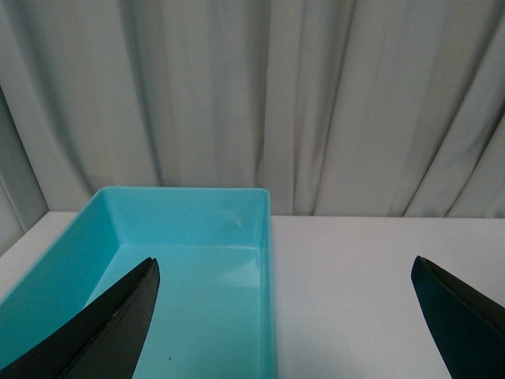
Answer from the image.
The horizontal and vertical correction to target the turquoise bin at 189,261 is 9.9 centimetres to the left and 24.4 centimetres down.
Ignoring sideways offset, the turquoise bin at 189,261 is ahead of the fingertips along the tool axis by 27.0 centimetres.
